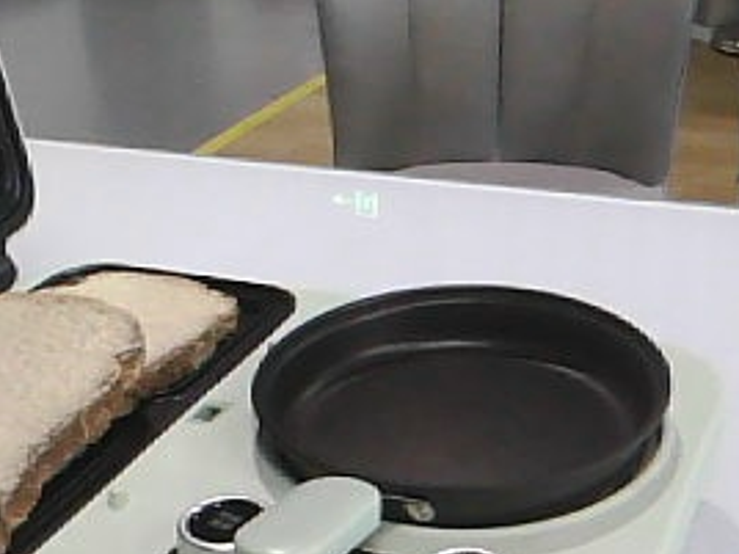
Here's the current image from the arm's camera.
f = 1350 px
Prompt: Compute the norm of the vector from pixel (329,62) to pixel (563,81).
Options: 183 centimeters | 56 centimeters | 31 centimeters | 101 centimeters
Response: 31 centimeters

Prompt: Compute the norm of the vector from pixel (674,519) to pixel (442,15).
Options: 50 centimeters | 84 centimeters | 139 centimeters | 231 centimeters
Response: 139 centimeters

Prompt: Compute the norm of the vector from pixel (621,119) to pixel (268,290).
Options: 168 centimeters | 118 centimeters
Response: 118 centimeters

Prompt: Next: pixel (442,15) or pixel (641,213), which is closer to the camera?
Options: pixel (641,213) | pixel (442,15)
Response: pixel (641,213)

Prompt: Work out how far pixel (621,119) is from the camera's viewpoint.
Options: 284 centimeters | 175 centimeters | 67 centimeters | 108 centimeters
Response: 175 centimeters

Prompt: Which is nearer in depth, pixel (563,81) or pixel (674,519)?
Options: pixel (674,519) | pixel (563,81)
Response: pixel (674,519)

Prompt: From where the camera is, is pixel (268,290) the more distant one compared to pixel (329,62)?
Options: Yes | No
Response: No

